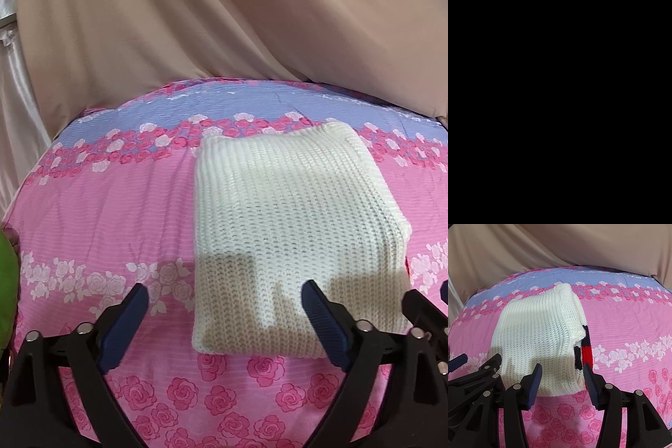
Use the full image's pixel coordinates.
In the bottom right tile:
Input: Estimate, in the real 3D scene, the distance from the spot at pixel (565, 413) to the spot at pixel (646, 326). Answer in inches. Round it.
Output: 14
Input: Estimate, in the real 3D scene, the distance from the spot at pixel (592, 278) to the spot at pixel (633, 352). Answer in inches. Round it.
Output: 15
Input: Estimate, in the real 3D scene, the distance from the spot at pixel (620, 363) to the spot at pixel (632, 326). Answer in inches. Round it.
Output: 6
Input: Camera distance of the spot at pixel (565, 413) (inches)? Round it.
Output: 7
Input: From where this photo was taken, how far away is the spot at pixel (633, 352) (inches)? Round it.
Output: 9
